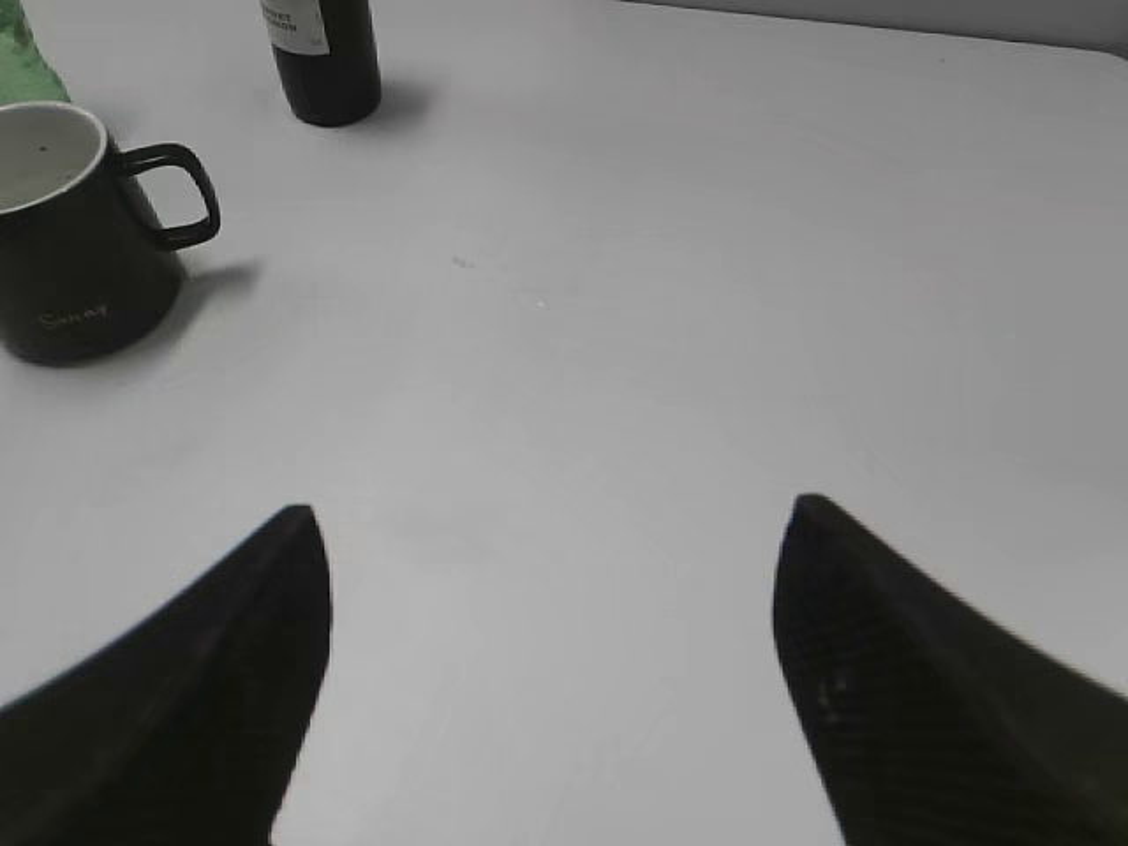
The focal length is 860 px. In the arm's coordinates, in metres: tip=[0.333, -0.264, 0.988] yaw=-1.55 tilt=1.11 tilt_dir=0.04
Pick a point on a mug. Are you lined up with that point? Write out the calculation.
Mug: pixel (80, 237)
Where the gripper would land, going straight down: below the image
Error right in the image ≈ -0.198 m
Error up in the image ≈ 0.226 m
Image right, in the arm's axes = (cos(yaw), sin(yaw)) = (cos(-1.55), sin(-1.55)) = (0.021, -1.000)
Image up, in the arm's axes = (-sin(yaw), cos(yaw)) = (1.000, 0.021)
Move = error right · image right + error up · image up = -0.198 · (0.021, -1.000) + 0.226 · (1.000, 0.021) = (0.222, 0.203) m
Goal = tip + move = (0.333, -0.264) + (0.222, 0.203) = (0.555, -0.061) m
Length of the move = √(0.222² + 0.203²) = 0.301 m
Lined up (within 0.02 m)? 0.301 ≥ 0.02, so no
